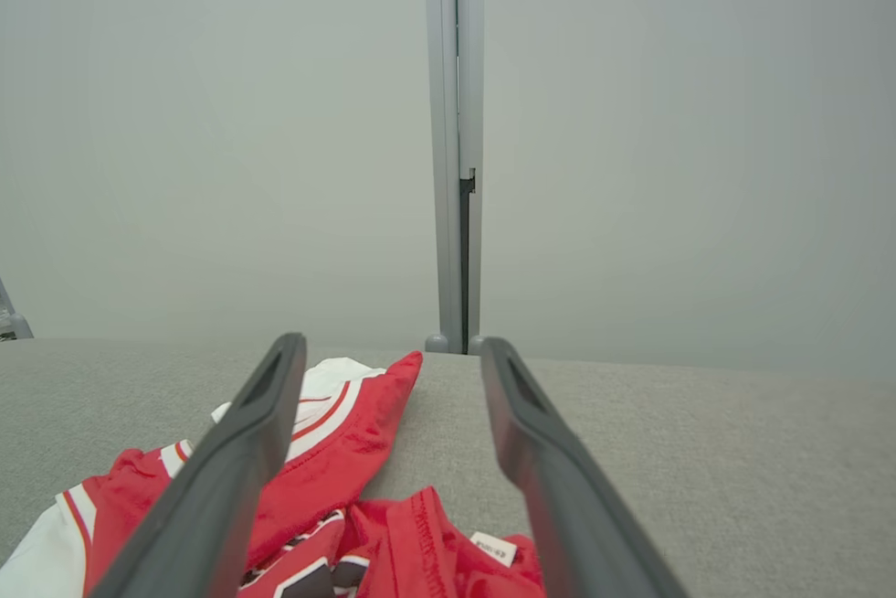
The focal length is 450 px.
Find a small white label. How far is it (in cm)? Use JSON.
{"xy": [494, 547], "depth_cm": 20.4}
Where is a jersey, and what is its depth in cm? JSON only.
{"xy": [365, 430], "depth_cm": 26.6}
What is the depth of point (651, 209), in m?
0.563
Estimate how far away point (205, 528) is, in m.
0.061
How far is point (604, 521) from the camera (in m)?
0.063
